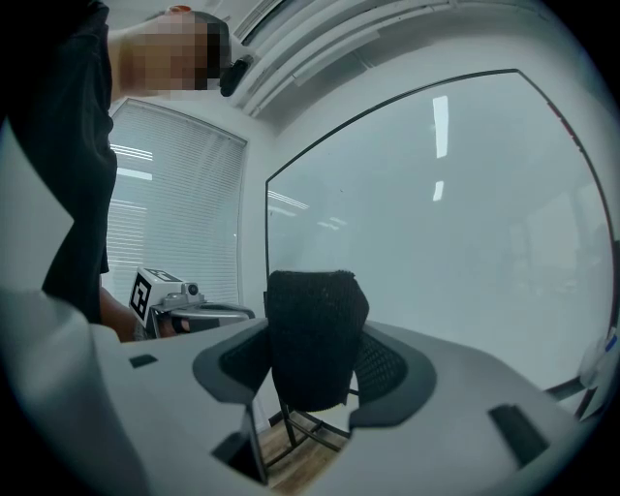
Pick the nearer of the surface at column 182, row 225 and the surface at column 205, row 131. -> The surface at column 182, row 225
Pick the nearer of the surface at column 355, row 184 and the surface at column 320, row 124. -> The surface at column 355, row 184
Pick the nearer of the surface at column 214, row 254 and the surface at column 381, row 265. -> The surface at column 381, row 265
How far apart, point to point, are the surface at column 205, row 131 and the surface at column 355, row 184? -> 124.7 cm
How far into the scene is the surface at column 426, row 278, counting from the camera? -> 27.3 cm
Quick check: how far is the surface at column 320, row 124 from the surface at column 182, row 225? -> 118.8 cm
